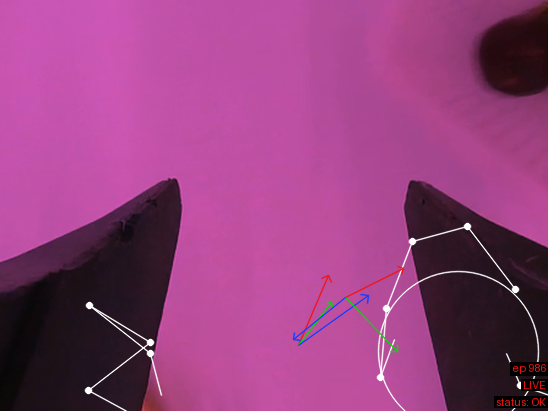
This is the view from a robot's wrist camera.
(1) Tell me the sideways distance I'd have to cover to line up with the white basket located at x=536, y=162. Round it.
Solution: It comes to 0.17m right.
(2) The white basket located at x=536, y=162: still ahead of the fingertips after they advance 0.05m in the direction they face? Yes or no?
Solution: Yes.
